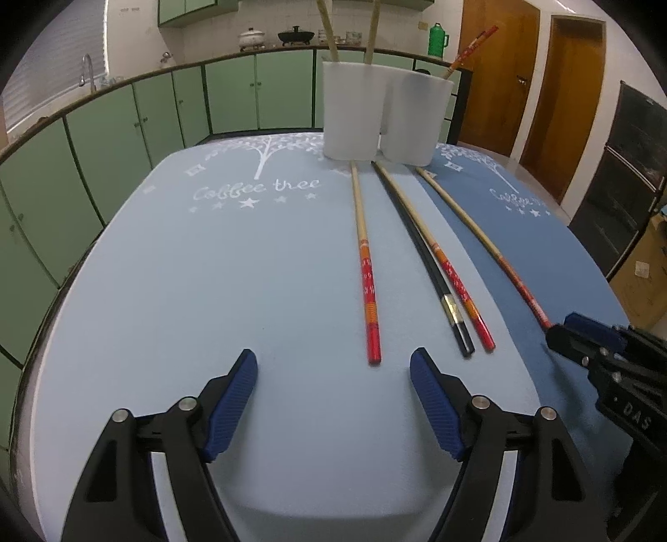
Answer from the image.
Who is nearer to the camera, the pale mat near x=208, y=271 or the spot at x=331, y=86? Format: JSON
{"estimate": "pale mat near x=208, y=271"}

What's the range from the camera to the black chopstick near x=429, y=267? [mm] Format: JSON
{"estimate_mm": 166}

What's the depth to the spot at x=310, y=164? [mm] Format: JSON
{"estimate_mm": 270}

